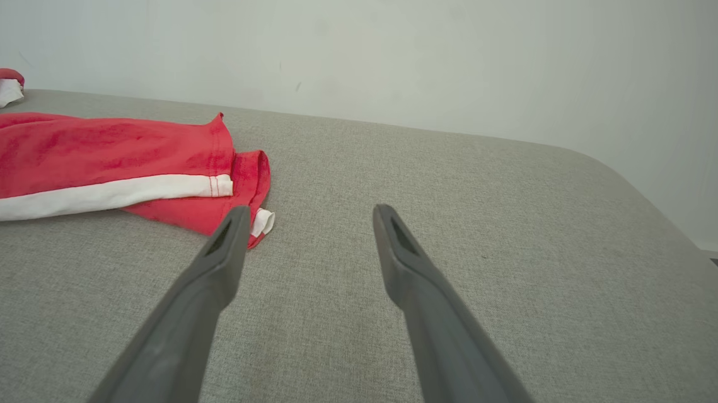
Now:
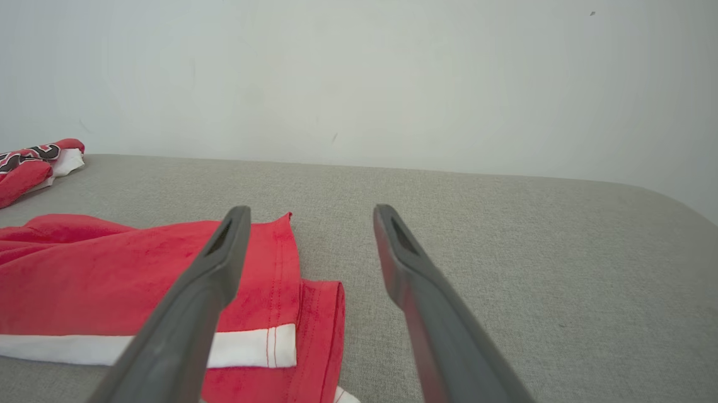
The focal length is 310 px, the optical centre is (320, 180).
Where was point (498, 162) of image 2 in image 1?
[453, 122]
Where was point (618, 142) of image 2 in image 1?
[563, 110]
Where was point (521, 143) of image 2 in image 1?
[475, 105]
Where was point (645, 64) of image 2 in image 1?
[596, 36]
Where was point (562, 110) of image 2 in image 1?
[516, 75]
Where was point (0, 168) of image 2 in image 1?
out of view
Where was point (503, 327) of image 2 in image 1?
[432, 256]
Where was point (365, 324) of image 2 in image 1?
[307, 251]
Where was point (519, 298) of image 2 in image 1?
[450, 233]
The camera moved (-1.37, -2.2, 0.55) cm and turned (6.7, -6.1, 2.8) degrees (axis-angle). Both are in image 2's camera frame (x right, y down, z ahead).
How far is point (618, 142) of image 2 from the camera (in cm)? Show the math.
Match in image 1: (563, 110)
Lens distortion: too large to triangulate
Depth by eye ≈ 48.4 cm
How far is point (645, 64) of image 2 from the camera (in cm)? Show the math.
Match in image 1: (596, 36)
Lens distortion: too large to triangulate
Depth by eye ≈ 43.1 cm
